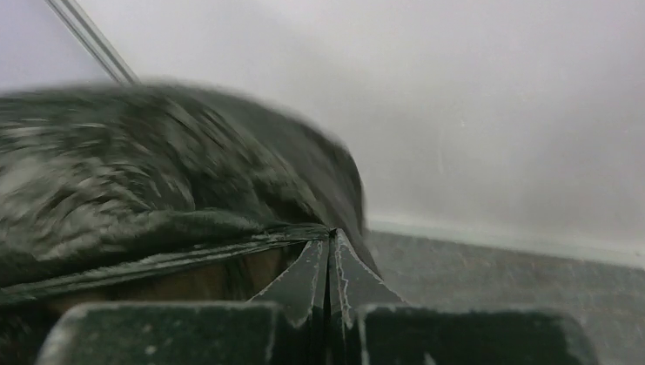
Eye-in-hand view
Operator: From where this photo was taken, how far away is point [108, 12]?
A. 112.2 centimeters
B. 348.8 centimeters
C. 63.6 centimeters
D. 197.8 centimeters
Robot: C
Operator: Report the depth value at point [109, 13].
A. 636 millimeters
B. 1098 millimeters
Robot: A
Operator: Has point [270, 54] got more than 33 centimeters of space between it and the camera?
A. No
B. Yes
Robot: B
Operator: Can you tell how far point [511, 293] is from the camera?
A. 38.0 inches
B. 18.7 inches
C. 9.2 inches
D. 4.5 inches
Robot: B
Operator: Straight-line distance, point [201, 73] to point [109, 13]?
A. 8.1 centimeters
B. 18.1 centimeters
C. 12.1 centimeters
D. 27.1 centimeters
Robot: B
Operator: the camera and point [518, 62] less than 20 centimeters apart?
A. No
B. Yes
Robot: A
